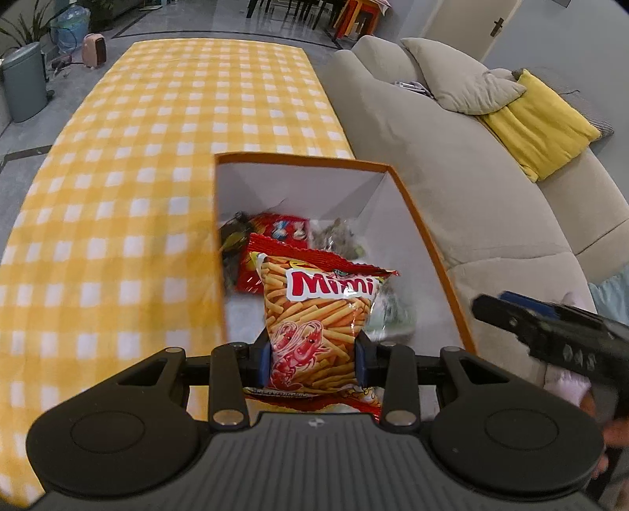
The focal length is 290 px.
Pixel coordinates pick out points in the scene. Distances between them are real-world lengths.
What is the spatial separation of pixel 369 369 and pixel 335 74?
1.19m

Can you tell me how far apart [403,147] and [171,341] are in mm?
679

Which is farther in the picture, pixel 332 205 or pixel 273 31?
pixel 273 31

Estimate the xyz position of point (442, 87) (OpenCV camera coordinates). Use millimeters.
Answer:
(461, -636, 860)

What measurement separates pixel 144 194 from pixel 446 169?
65.7 cm

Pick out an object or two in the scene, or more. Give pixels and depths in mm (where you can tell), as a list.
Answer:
- dark packet (232,240): 286 mm
- grey bin (23,82)
- red packet (280,230): 357 mm
- yellow cushion (539,125): 762 mm
- orange box (417,221): 315 mm
- yellow checked cloth (129,196): 347 mm

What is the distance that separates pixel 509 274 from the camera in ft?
1.71

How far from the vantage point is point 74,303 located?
0.25m

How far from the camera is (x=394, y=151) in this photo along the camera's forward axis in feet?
2.31

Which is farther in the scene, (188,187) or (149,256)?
(188,187)

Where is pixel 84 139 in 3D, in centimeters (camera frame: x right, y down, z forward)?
(-42.0, -22.2, 37.3)

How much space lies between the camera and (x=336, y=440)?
0.05 metres

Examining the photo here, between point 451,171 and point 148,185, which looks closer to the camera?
point 148,185

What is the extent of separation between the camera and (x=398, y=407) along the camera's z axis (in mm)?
63

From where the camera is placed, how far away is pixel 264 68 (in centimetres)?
65.3

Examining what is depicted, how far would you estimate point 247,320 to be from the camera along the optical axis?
0.29 meters

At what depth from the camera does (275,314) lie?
0.12 meters

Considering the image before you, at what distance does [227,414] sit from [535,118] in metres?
1.25
